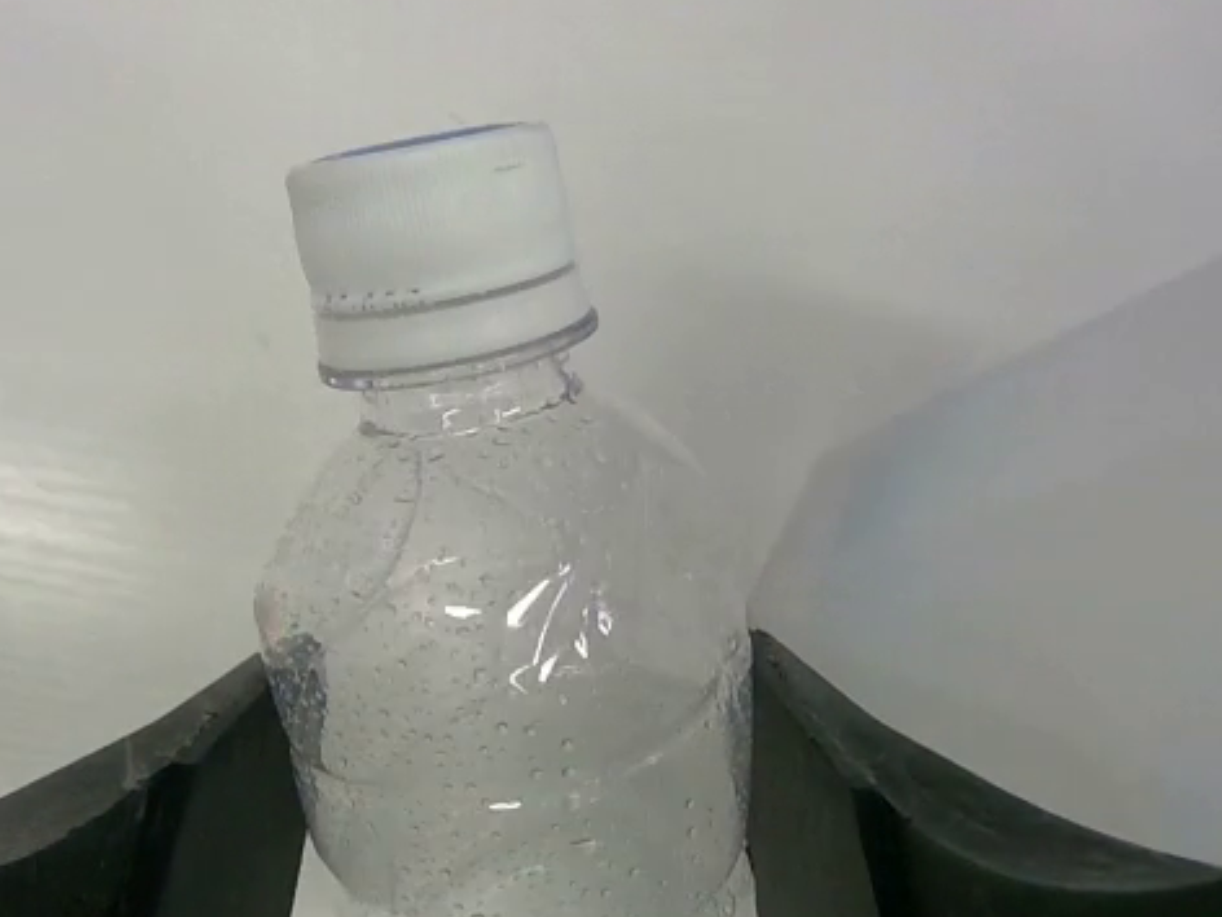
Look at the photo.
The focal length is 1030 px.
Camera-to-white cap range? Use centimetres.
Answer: 11 cm
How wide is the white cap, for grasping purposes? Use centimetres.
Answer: 3 cm
